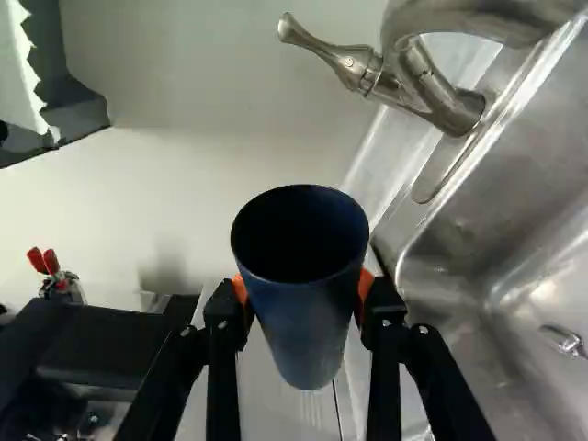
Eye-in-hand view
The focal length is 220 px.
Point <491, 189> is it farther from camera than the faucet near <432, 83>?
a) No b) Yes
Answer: b) Yes
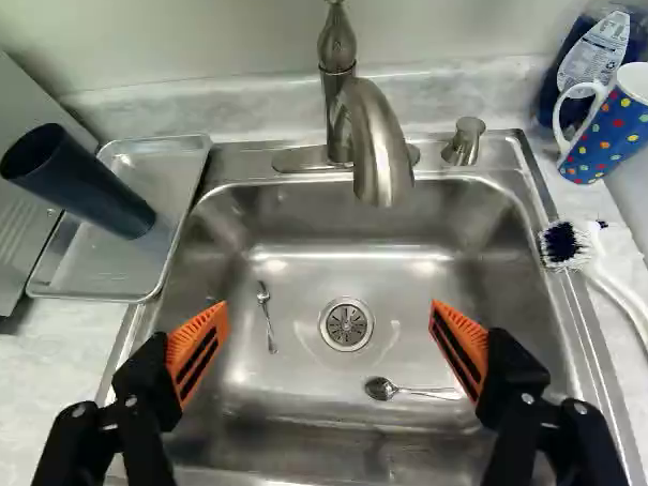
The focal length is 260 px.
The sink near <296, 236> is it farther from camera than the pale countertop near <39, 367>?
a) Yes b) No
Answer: a) Yes
